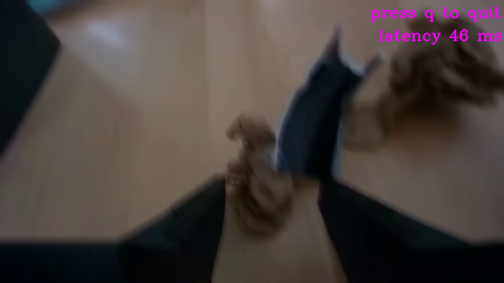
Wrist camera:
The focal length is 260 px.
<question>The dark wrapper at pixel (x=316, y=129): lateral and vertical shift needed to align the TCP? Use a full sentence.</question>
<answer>Relative to where the gripper currently aims, the dark wrapper at pixel (x=316, y=129) lies 0.016 m right and 0.025 m up.</answer>
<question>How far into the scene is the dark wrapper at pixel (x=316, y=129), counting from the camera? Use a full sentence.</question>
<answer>The range from the camera to the dark wrapper at pixel (x=316, y=129) is 0.106 m.</answer>
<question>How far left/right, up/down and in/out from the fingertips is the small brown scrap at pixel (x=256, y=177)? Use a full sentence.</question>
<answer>My fingers reach the small brown scrap at pixel (x=256, y=177) once I move 0.009 m left, 0.007 m up and 0.003 m back.</answer>
